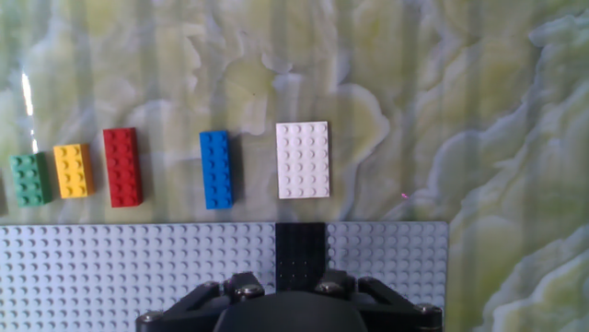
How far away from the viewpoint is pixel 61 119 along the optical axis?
257 millimetres

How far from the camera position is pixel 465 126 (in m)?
0.265

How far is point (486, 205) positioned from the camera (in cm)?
27.2

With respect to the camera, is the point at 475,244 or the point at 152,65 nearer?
the point at 152,65

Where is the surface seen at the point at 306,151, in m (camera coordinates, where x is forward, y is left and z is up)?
(0.261, -0.005, 0.007)

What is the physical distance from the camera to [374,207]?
0.270 m

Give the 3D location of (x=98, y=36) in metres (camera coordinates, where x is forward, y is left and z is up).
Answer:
(0.252, 0.119, 0.076)

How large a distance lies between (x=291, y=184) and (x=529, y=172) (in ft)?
0.505

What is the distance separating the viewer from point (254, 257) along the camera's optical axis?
0.887 ft

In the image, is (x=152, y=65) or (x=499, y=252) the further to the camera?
(x=499, y=252)

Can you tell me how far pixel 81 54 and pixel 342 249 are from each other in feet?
0.661

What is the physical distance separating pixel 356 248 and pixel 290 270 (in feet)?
0.149

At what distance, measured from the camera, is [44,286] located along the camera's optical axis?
269 mm

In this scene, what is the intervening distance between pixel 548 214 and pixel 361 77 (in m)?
0.153

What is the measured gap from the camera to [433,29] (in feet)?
0.840

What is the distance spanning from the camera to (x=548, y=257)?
0.910ft

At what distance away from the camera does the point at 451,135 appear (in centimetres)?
26.5

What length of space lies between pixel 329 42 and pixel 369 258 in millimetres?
140

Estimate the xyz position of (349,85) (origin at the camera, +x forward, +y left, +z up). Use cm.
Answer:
(25.9, -3.2, 4.8)

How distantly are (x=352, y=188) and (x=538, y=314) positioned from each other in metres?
0.155
